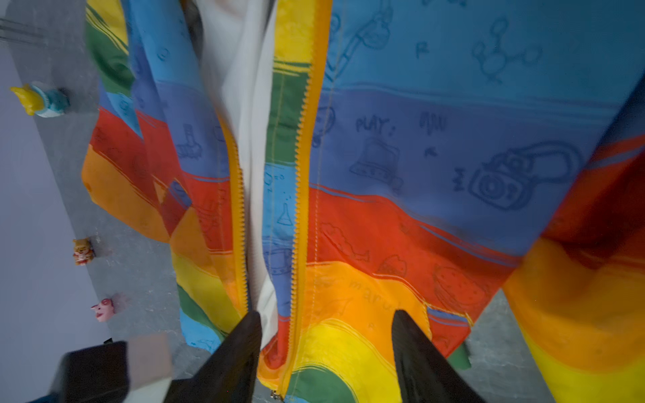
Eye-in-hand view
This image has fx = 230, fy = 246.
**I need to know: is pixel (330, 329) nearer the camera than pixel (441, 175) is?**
No

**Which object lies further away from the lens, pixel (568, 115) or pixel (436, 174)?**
Pixel (436, 174)

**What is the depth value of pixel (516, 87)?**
3.3 inches

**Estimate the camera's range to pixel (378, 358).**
6.4 inches

